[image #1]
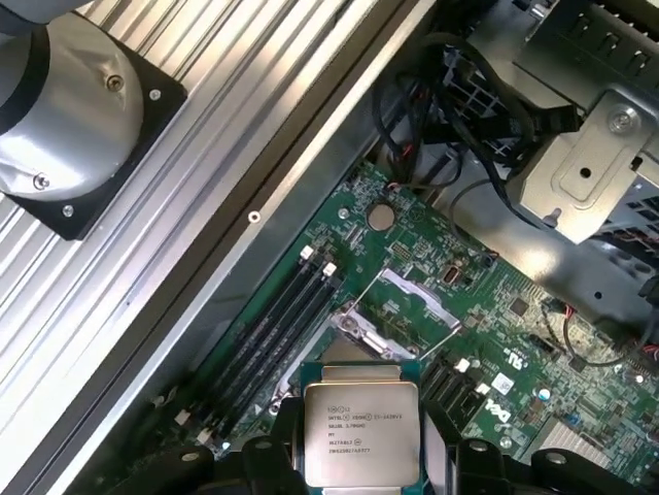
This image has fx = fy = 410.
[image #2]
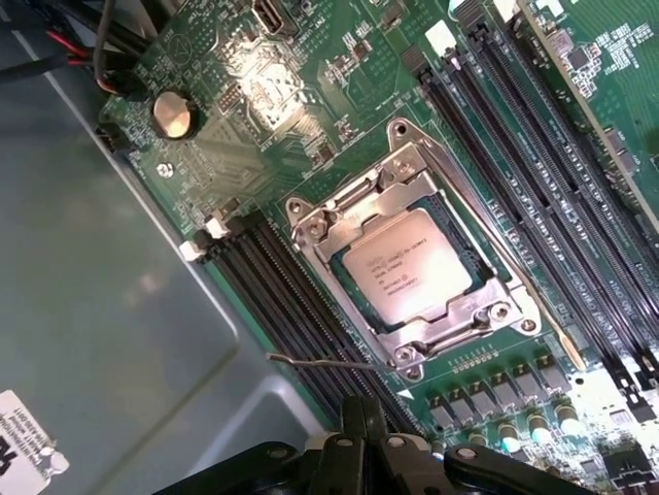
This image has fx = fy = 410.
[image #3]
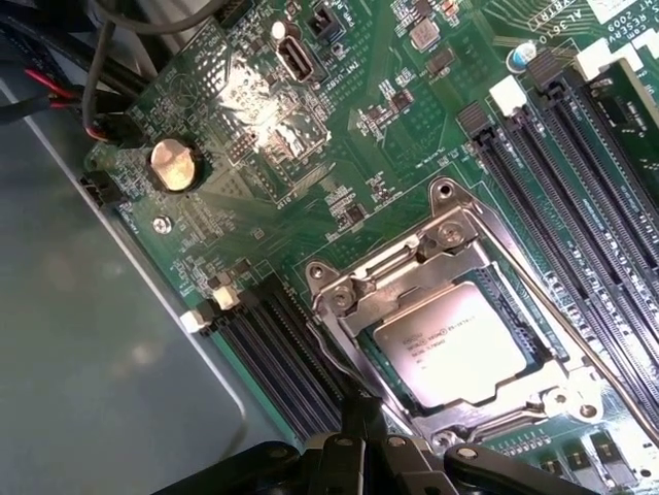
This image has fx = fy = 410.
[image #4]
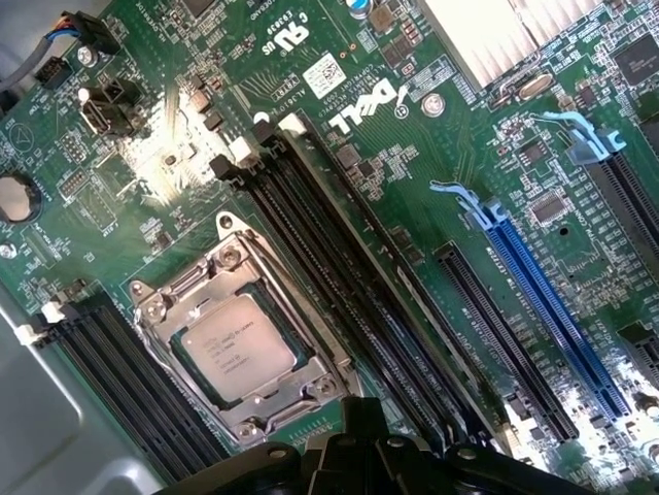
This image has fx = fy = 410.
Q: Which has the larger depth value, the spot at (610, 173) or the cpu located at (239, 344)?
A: the cpu located at (239, 344)
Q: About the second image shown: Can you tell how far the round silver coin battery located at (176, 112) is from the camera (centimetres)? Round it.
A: approximately 18 centimetres
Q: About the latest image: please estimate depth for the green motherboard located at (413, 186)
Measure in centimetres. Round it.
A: approximately 16 centimetres
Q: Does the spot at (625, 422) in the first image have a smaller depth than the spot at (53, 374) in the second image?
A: no
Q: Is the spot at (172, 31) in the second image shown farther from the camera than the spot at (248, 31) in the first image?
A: no
